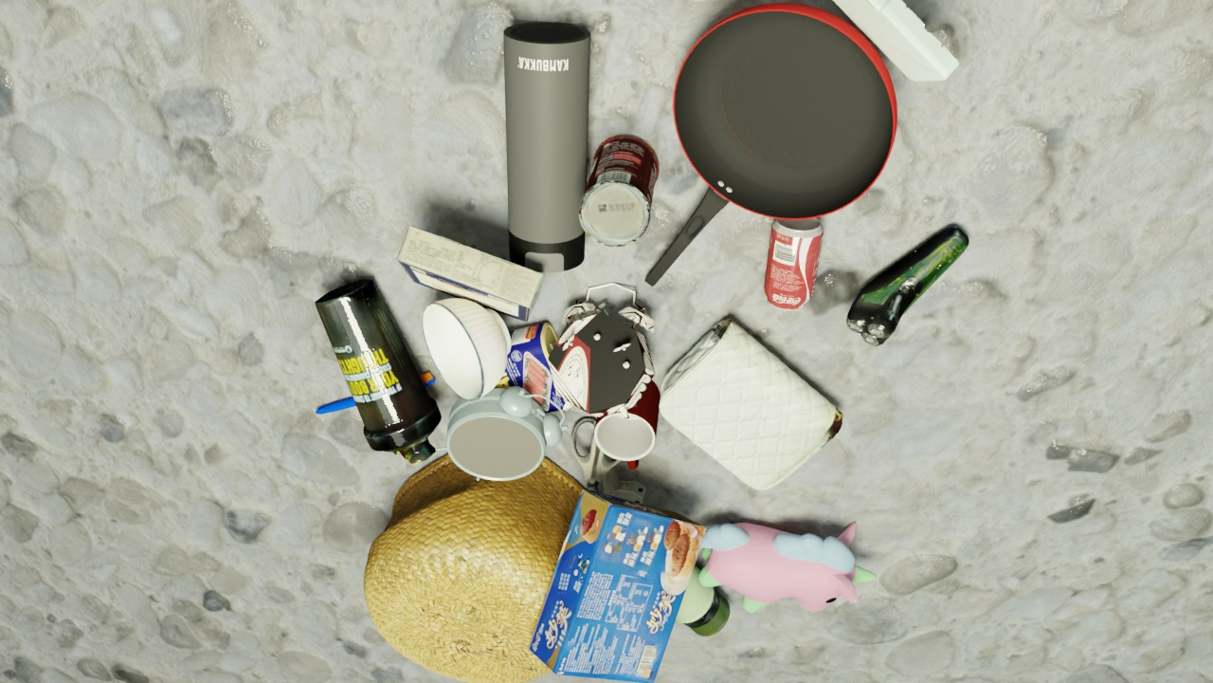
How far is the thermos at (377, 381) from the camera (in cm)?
104.9
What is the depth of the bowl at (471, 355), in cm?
97.4
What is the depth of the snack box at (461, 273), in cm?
94.2
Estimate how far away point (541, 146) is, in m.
0.841
